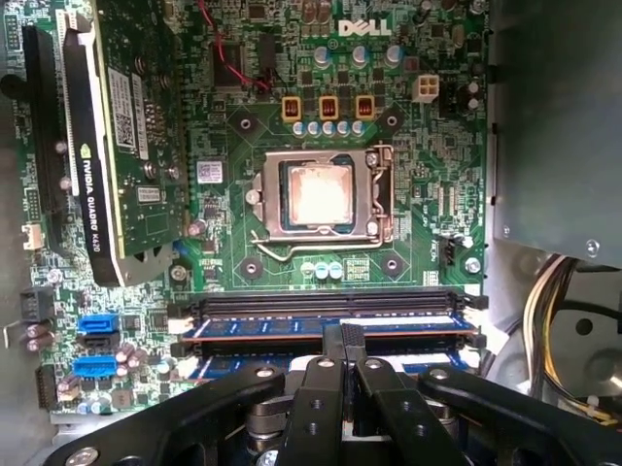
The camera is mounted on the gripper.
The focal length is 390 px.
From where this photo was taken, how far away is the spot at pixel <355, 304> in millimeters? 202
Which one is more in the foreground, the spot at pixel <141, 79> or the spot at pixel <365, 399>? spot at pixel <365, 399>
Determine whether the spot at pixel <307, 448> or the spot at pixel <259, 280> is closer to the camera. spot at pixel <307, 448>
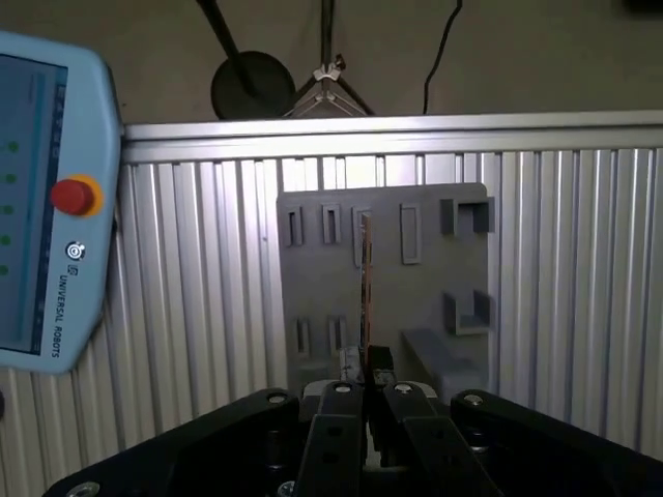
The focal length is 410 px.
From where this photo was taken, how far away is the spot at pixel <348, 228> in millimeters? 398
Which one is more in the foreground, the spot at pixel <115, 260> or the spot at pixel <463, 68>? spot at pixel <115, 260>
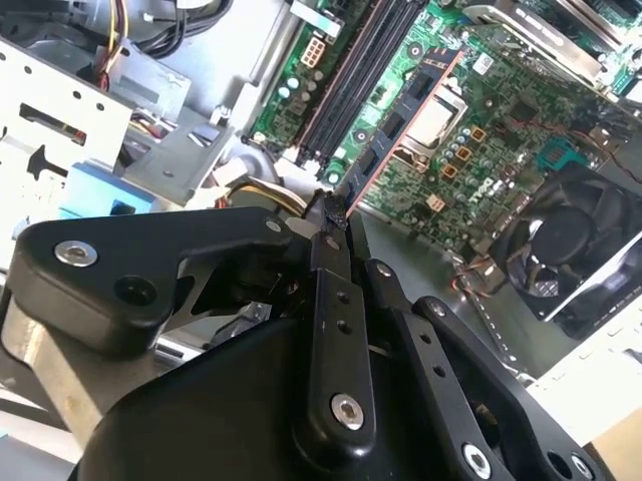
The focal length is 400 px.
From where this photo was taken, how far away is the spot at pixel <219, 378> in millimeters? 66
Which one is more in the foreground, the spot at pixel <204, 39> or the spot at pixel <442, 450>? spot at pixel <442, 450>
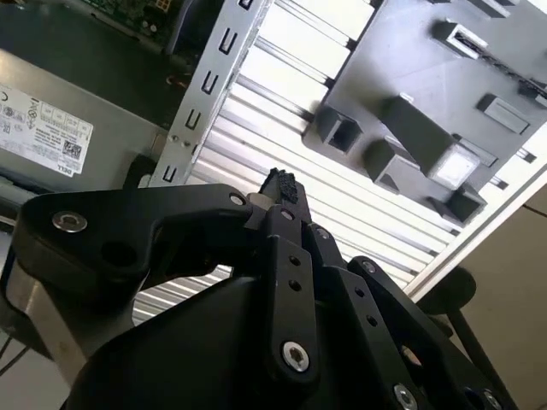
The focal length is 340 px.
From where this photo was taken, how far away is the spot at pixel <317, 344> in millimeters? 68
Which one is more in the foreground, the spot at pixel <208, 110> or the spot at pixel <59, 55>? spot at pixel <208, 110>
